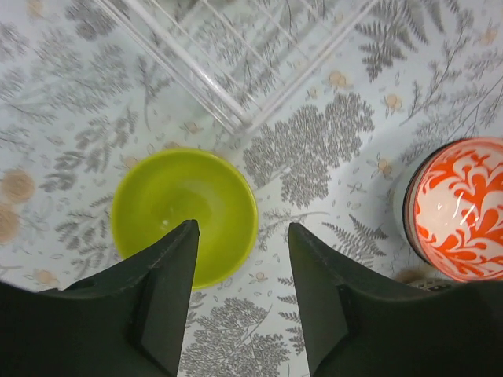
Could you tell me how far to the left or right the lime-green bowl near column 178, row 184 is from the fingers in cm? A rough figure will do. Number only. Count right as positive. -5
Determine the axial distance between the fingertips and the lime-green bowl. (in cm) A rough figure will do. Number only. 8
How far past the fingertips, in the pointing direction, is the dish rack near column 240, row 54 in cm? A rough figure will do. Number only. 19
